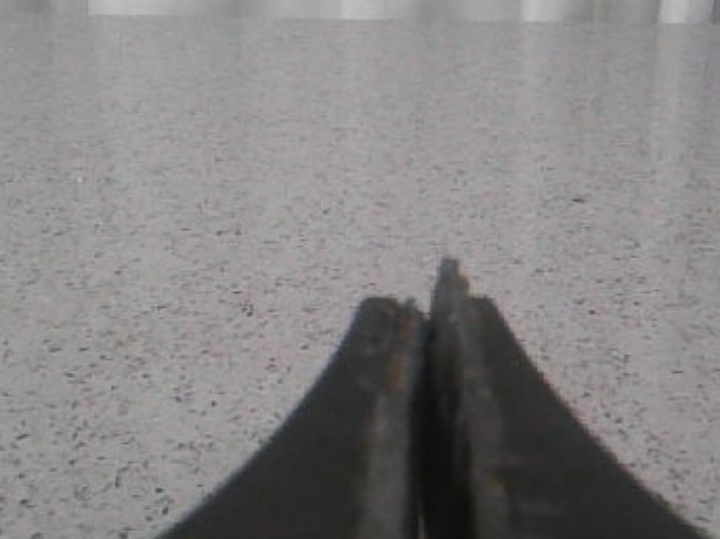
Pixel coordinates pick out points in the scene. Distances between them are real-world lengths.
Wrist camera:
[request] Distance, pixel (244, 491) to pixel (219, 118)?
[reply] Straight line: 45.7 centimetres.
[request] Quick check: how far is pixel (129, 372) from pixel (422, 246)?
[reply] Roughly 12.2 centimetres in a straight line.
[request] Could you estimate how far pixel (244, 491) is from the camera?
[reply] It's roughly 8.1 centimetres from the lens.
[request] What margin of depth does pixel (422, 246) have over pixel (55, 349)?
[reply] It's 6.2 centimetres farther away.
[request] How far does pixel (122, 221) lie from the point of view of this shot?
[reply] The camera is 40.9 centimetres from pixel (122, 221).
